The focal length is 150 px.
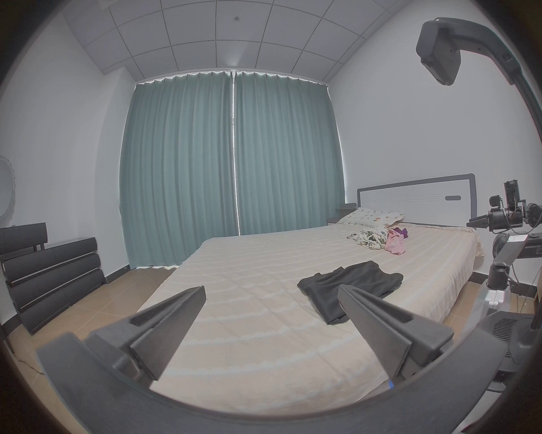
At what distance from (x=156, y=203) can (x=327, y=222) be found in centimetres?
244.8

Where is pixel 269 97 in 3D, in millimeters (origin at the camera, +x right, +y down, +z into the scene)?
(-11, -1850, 1867)

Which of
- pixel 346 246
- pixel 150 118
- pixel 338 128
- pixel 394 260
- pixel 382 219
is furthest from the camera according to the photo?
pixel 338 128

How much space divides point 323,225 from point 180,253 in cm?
207.8

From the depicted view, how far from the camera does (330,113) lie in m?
2.084

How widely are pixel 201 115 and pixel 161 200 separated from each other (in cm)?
126.9

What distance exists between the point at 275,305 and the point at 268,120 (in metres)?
2.230

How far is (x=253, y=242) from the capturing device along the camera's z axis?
3.958 ft

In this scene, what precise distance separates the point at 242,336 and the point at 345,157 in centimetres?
250.7

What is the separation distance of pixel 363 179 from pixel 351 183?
9.99 inches

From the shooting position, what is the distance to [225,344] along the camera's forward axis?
235 millimetres

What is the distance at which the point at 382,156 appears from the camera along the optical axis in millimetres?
1431

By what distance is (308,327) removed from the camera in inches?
10.89

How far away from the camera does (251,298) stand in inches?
16.10

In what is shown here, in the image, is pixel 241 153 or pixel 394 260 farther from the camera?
pixel 241 153

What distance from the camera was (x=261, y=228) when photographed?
1940 mm

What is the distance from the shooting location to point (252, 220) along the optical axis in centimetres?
190.3

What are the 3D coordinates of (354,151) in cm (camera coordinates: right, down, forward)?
(123.8, -97.4, 187.1)

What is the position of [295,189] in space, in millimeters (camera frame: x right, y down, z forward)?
(350, -393, 2028)

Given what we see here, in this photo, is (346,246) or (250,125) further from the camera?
(250,125)

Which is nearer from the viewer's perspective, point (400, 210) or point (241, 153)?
point (400, 210)

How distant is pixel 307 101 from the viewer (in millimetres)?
1991

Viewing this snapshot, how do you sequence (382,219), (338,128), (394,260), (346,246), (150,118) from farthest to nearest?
(338,128) > (150,118) > (382,219) > (346,246) > (394,260)
